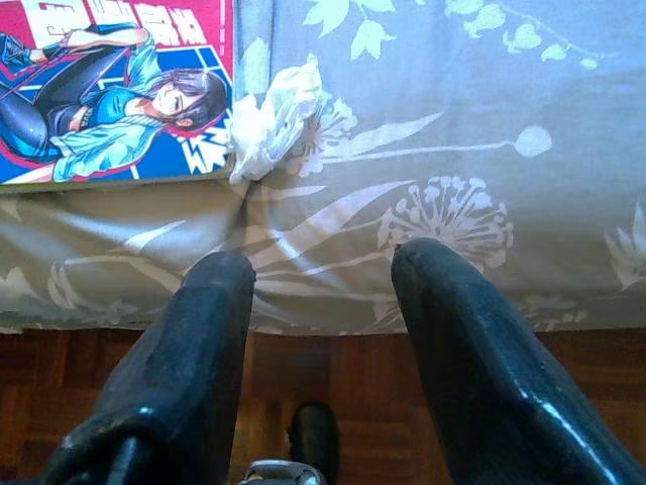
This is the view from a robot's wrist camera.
Point column 292, row 420 vs point column 144, row 271: is the first one nearer the camera?
Answer:
no
Looking at this photo, what's the depth of point column 83, row 203, in centimeters?
Answer:
26.3
At what distance from the camera does point column 51, row 143 appear, in centimeters?
Answer:
26.3
How far does point column 272, row 127 lie from the point of view of this shot, in centimeters?
Answer:
25.8
What's the straight distance from point column 51, row 143 over to point column 83, row 203, in centimeters?
Answer:
4.3
